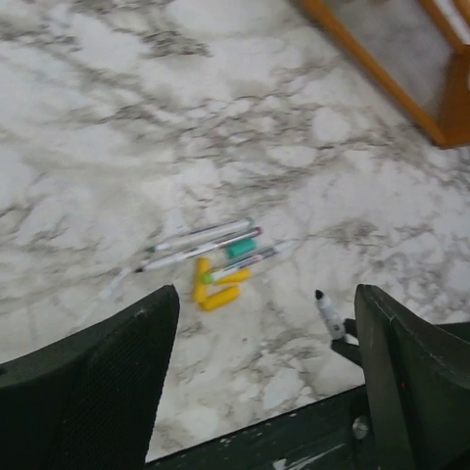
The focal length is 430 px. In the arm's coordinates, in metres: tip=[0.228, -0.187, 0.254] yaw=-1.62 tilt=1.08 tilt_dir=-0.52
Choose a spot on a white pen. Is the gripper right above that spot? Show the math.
White pen: pixel (201, 235)
Where the gripper would land: (72, 270)
Gap right in the image ~ 0.109 m
Gap up in the image ~ 0.029 m
Image right, in the arm's axes = (cos(yaw), sin(yaw)) = (cos(-1.62), sin(-1.62)) = (-0.049, -0.999)
Image up, in the arm's axes = (-sin(yaw), cos(yaw)) = (0.999, -0.049)
Move = gap right * image right + gap up * image up = 0.109 * (-0.049, -0.999) + 0.029 * (0.999, -0.049) = (0.024, -0.110) m
Target = tip + move = (0.228, -0.187) + (0.024, -0.110) = (0.252, -0.297) m
Distance to move = sqrt(0.024**2 + (-0.110)**2) = 0.113 m
Lined up (within 0.02 m)? 0.113 >= 0.02, so no
